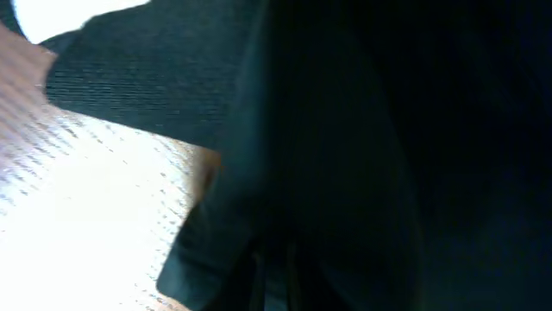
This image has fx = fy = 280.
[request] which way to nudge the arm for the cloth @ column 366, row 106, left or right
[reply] right
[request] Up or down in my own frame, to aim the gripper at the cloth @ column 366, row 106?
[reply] up
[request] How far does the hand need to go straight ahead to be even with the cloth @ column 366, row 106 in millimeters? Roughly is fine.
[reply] 28 mm
